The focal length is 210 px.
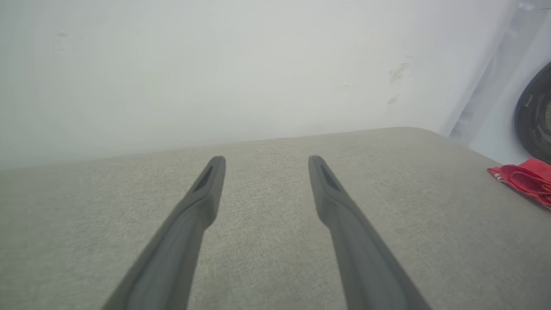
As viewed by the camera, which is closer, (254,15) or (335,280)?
(335,280)

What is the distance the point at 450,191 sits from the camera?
1.026 ft

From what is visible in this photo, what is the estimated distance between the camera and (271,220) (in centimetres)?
23.2

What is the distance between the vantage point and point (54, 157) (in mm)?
427

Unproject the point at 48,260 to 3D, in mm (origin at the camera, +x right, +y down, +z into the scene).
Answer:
(-194, 98, 170)

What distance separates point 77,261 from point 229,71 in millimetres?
417

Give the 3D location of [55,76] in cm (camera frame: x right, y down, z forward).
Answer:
(-40.0, -12.8, 36.9)

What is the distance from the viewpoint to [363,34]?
56.4 cm

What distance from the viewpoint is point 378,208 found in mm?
264

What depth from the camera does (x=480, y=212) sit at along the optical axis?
27.9cm

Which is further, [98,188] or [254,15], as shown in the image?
[254,15]

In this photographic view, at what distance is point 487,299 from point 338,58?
54.8 cm

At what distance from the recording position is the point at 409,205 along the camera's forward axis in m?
0.276

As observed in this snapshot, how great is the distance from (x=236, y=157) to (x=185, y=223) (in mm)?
281

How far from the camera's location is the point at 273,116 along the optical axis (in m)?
0.583

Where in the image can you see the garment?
[522, 181]

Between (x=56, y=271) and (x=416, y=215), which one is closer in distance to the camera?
(x=56, y=271)

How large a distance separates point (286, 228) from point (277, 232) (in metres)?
0.011
